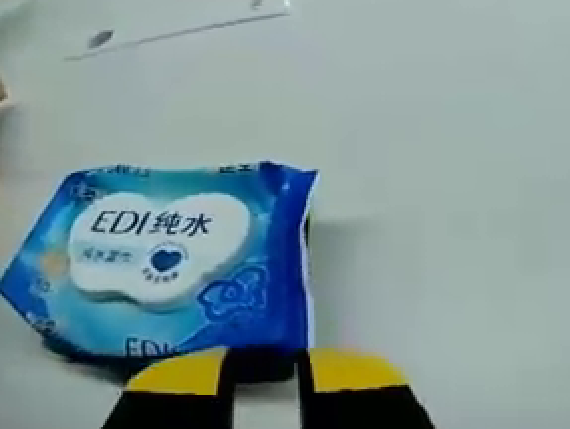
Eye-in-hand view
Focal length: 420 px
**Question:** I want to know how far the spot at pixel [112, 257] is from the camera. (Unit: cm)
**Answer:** approx. 20.4 cm

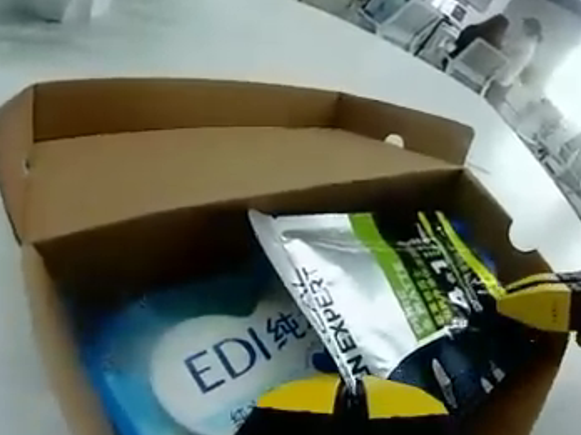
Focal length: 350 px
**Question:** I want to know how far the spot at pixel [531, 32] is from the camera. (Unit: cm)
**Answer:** approx. 231.1 cm

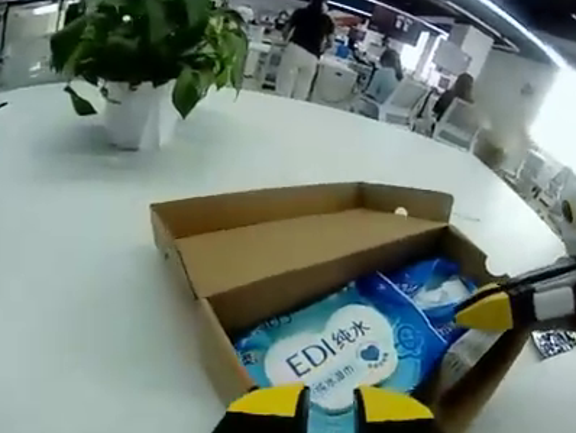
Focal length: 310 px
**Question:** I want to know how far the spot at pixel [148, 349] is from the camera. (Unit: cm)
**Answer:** approx. 22.0 cm

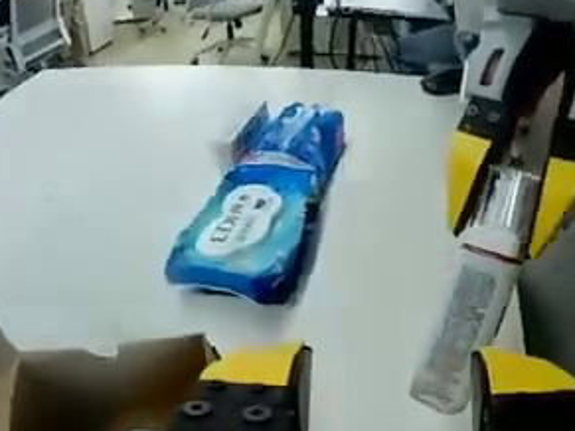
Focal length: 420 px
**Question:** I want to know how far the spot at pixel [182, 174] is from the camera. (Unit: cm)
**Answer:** approx. 55.5 cm

